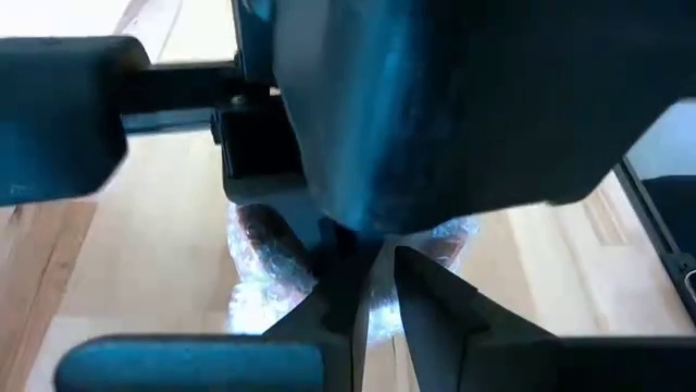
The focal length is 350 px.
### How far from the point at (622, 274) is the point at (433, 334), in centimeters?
24.5 cm

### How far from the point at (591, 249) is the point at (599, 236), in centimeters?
1.6 cm

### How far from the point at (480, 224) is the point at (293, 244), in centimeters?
16.2 cm

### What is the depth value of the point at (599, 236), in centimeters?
25.9 cm

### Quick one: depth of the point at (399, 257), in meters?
0.098 m

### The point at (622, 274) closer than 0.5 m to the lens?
yes

